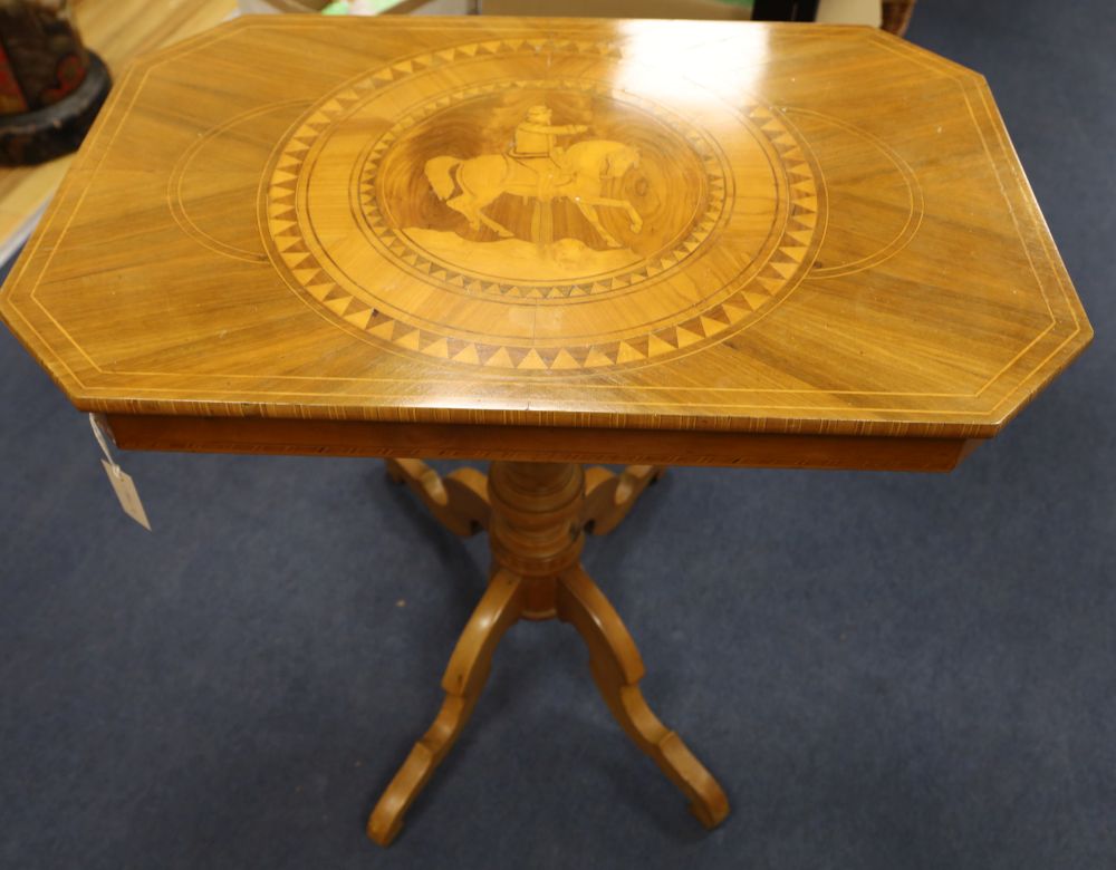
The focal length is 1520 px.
sensor-to-paper price tag located at (121, 481) distance: 36.5in.
